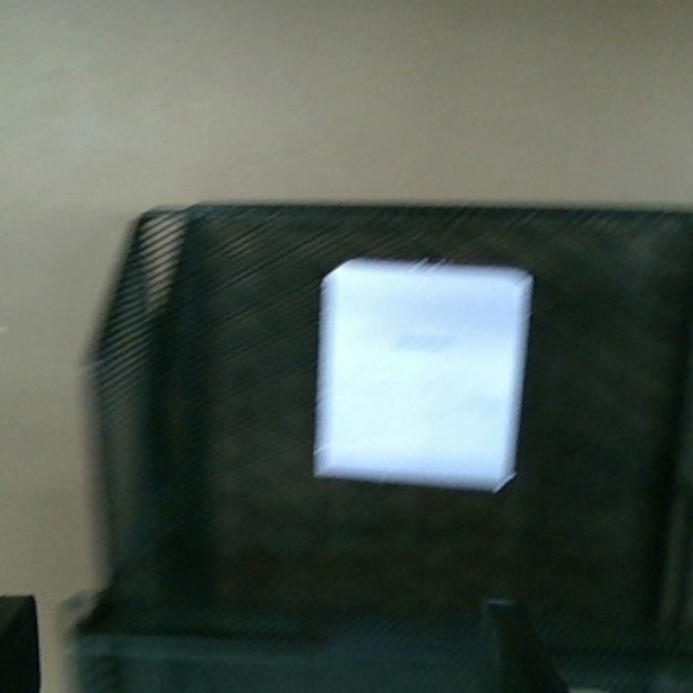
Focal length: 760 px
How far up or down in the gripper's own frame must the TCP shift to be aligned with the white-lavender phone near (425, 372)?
3.5 cm up
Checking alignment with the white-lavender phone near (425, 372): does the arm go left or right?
right
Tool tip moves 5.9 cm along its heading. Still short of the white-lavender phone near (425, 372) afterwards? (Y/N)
Y
